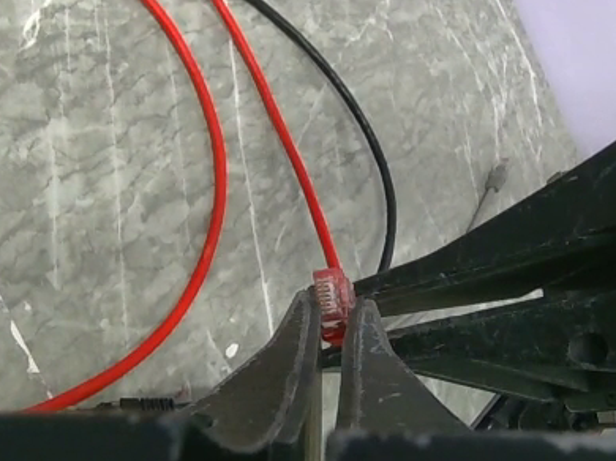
- The gripper needs to line up with the red connector located at <334, 289>; what side-to-side move does that take?
- Close to 0.1 cm left.
